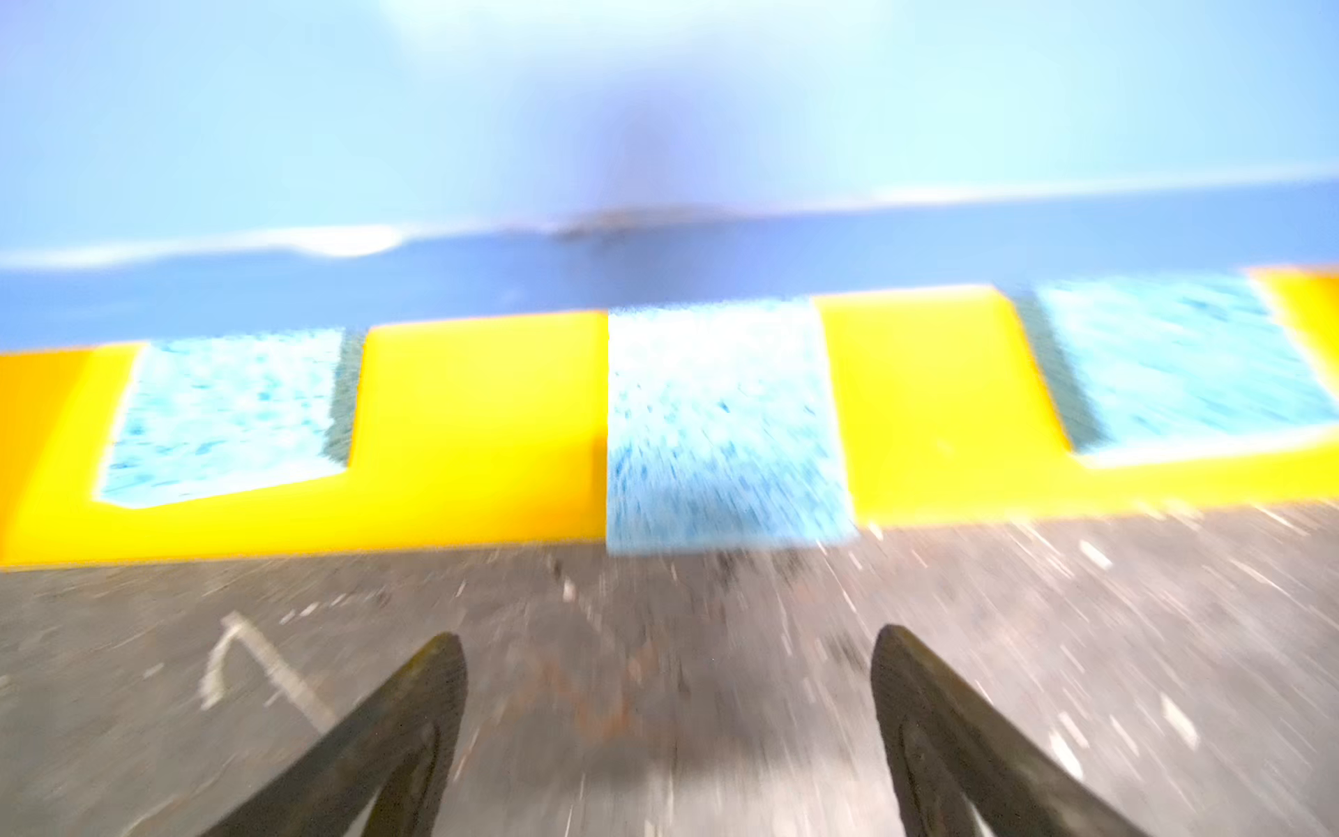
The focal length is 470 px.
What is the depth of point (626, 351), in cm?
16.5
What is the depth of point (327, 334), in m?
0.172
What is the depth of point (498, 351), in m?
0.182
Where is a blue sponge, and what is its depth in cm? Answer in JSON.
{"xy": [1174, 367], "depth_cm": 15.2}
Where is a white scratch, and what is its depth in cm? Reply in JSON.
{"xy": [1174, 713], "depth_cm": 14.1}
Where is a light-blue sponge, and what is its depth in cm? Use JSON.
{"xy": [727, 469], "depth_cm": 14.8}
